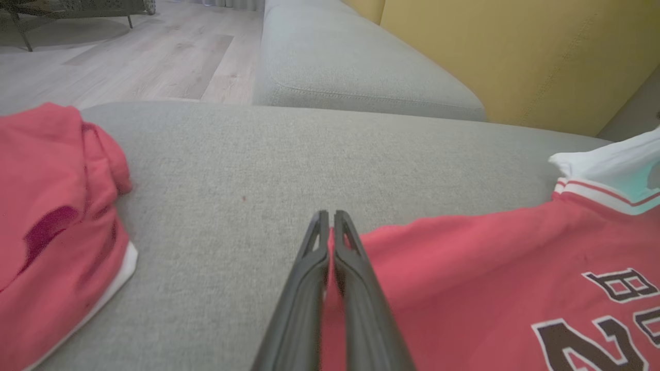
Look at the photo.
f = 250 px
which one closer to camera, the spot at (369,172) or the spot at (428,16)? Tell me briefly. The spot at (369,172), it seems.
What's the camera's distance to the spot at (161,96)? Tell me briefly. I'd say 102.6 cm.
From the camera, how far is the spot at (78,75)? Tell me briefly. 106.3 cm.
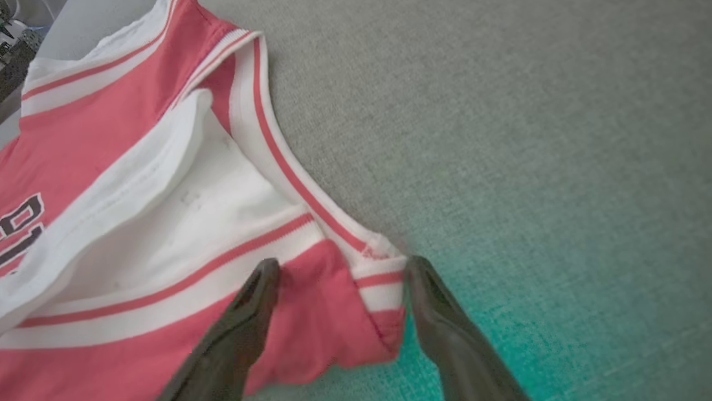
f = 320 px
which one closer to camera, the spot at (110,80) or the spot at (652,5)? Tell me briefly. The spot at (652,5), it seems.
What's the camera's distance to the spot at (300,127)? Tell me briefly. I'd say 13.6 cm.
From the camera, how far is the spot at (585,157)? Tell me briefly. 9.9 cm.
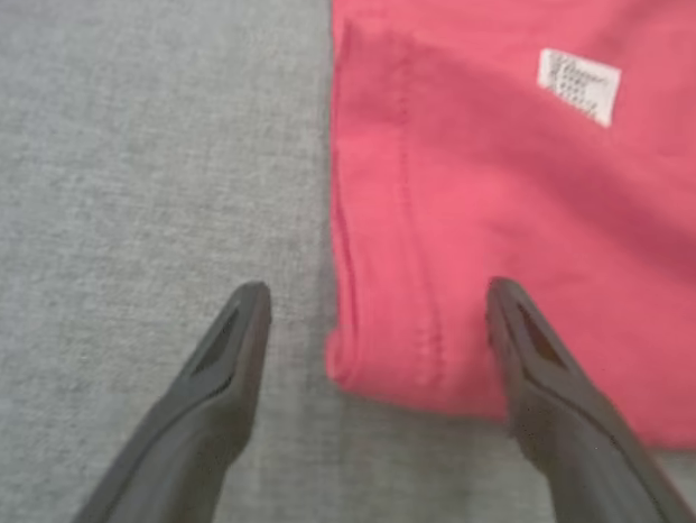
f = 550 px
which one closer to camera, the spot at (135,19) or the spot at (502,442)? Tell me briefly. The spot at (502,442), it seems.
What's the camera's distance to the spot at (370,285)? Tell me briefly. I'd say 10.8 cm.
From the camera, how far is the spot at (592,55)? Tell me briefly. 16.4 cm.
